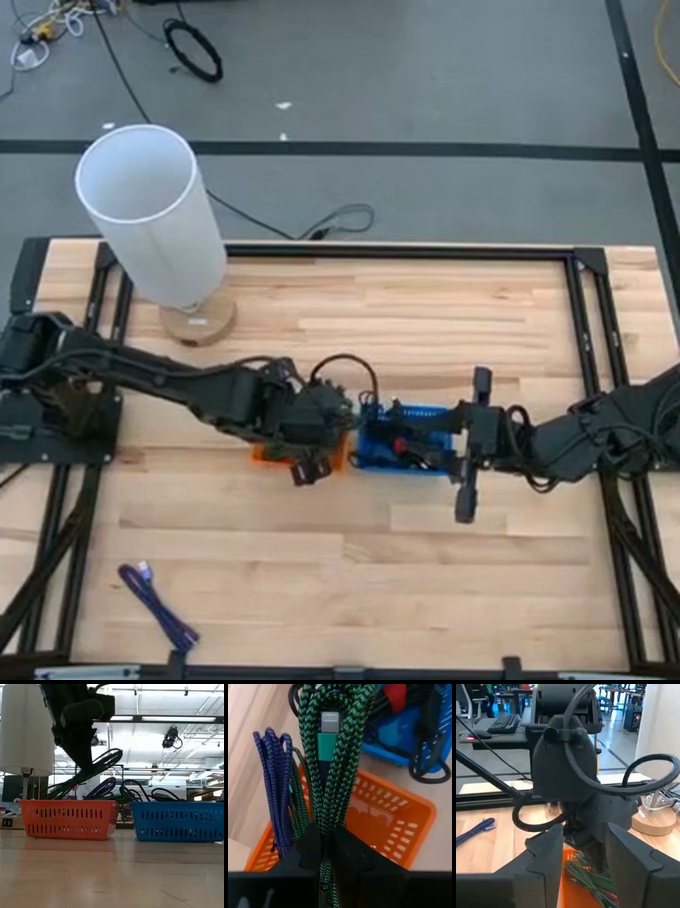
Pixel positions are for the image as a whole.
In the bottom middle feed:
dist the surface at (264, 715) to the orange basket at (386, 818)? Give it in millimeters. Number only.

184

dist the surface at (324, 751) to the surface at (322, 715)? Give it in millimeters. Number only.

15

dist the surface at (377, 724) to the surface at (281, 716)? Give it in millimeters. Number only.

112

